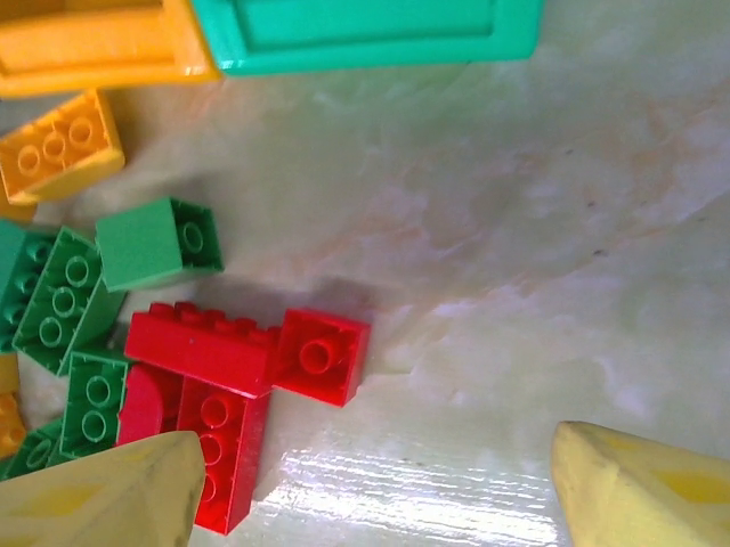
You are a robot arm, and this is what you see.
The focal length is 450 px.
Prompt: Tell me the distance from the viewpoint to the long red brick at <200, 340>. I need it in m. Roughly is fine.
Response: Estimated at 0.18 m.

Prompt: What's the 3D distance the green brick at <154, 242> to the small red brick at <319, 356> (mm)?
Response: It comes to 83 mm.

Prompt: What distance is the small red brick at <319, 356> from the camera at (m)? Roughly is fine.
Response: Somewhere near 0.18 m.

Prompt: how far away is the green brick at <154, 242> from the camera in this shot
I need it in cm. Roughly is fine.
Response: Looks like 18 cm.

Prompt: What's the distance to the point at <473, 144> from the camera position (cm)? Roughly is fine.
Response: That's 18 cm.

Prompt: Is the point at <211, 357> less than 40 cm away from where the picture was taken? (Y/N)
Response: Y

